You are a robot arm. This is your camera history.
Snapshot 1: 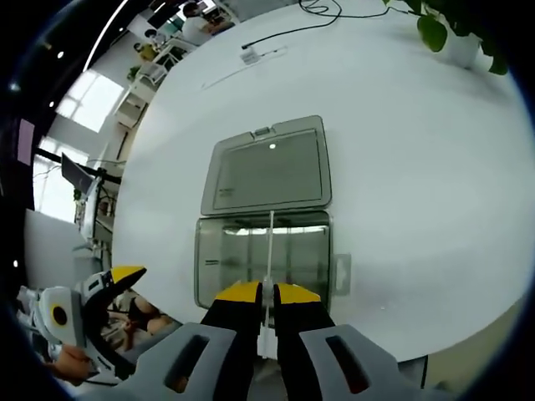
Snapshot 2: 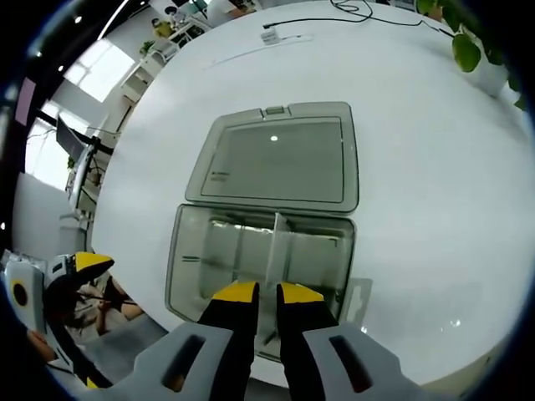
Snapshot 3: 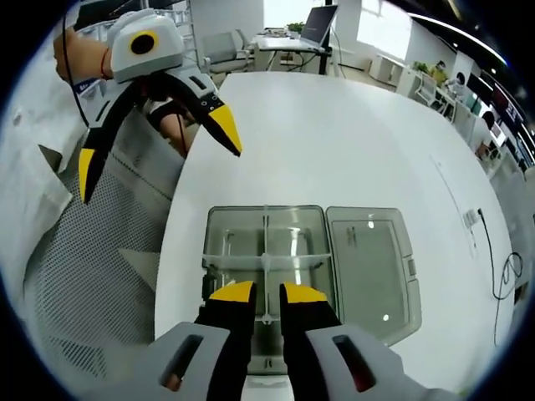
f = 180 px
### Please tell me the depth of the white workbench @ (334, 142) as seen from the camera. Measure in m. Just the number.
0.305

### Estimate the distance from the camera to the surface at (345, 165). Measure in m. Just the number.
0.274

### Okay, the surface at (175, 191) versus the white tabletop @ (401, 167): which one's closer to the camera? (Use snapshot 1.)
white tabletop @ (401, 167)

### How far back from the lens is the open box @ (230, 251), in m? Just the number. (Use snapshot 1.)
0.238

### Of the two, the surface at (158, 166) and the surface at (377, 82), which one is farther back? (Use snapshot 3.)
surface at (377, 82)

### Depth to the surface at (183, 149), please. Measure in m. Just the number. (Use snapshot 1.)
0.359

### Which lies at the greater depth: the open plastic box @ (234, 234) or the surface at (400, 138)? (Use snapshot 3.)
surface at (400, 138)

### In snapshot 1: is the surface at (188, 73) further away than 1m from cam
No.

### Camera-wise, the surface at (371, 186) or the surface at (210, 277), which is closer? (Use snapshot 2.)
surface at (371, 186)

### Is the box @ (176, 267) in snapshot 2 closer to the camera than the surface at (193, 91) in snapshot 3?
No.

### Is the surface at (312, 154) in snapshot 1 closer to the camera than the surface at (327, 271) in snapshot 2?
No.

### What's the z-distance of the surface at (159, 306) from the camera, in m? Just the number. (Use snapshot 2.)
0.206

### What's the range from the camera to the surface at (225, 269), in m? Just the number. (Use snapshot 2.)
0.180

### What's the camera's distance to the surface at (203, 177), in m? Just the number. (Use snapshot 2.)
0.187

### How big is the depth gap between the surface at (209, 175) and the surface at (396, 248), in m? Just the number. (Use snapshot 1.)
0.095

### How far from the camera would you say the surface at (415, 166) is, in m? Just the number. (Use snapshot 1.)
0.154

